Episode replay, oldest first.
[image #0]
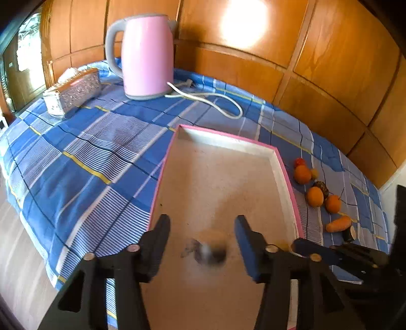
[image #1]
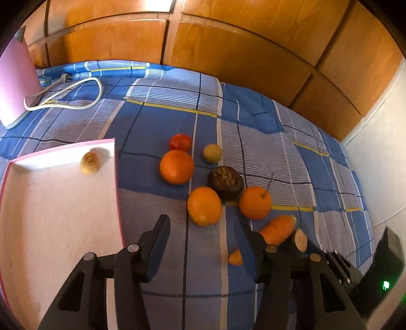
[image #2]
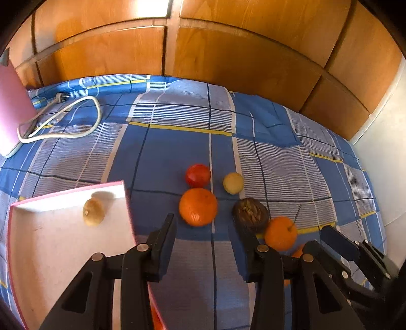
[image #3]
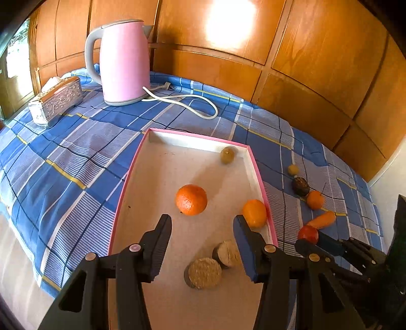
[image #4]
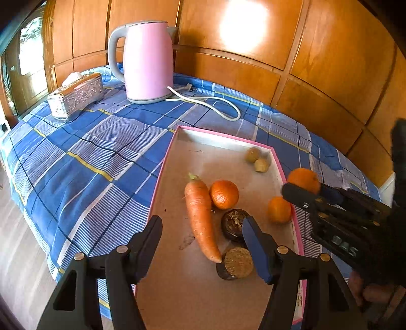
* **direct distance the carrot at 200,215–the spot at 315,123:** 53.3cm.
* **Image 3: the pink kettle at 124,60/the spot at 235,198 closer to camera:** The spot at 235,198.
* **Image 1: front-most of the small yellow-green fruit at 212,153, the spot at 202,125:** The small yellow-green fruit at 212,153.
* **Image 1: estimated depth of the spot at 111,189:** 15.0cm.
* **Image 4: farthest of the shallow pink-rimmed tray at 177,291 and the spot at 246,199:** The spot at 246,199.
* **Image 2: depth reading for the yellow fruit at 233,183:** 18.0cm.
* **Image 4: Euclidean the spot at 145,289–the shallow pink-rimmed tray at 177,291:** 3.5cm.
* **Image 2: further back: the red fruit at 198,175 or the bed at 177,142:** The bed.
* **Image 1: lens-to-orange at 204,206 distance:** 14.9cm.
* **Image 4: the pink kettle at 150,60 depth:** 29.3cm.
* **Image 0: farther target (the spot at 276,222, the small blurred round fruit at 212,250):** The spot at 276,222.
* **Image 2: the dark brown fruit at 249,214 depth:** 15.8cm.
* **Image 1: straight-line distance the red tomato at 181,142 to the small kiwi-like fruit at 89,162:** 11.4cm.
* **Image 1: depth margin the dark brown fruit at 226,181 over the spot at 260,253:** 10.5cm.
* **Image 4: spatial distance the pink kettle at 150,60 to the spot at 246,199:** 38.3cm.
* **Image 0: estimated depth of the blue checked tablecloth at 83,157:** 21.4cm.
